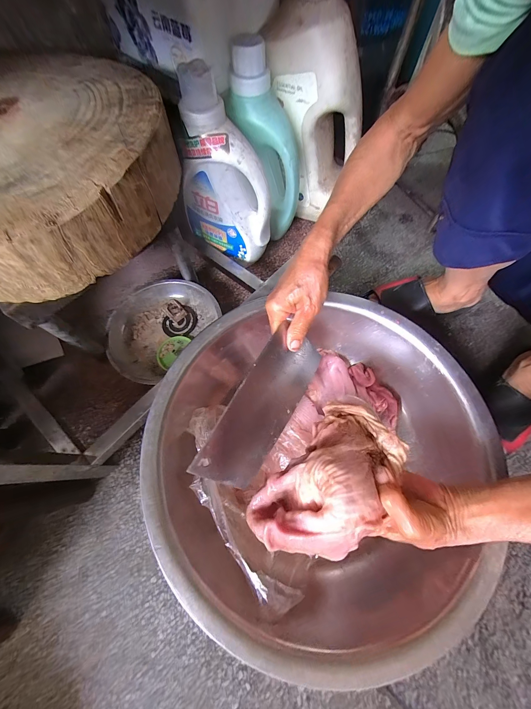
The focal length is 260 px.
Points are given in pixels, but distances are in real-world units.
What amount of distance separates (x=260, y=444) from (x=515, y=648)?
0.424 meters

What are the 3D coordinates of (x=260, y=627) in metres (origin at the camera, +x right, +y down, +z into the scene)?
(-0.005, 0.278, 0.267)

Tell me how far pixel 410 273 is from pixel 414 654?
2.000ft

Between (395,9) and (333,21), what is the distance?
0.277m

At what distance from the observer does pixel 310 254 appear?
11.58 inches

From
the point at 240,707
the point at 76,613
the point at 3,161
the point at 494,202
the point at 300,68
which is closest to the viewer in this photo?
the point at 494,202

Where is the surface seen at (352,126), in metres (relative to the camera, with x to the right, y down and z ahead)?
(0.160, -0.420, 0.483)

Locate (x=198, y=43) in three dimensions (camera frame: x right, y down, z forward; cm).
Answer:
(-10.1, -47.2, 39.7)

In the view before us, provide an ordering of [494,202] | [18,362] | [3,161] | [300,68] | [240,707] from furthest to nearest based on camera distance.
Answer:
[18,362]
[300,68]
[240,707]
[3,161]
[494,202]

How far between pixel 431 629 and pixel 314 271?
15.01 inches

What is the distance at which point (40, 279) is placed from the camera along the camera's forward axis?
0.281 meters

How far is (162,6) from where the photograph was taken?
1.276 ft

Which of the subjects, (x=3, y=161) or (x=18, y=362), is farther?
(x=18, y=362)

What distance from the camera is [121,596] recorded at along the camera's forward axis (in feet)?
1.176

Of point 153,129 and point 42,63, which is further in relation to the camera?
point 42,63

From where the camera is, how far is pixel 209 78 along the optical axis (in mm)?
337

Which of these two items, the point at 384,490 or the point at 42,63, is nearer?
the point at 384,490

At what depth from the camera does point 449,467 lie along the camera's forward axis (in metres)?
0.369

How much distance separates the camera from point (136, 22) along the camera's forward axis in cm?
44.4

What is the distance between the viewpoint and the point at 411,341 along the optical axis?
38.9cm

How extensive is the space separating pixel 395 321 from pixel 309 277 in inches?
7.15

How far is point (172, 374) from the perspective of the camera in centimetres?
36.2

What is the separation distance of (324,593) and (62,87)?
736 mm
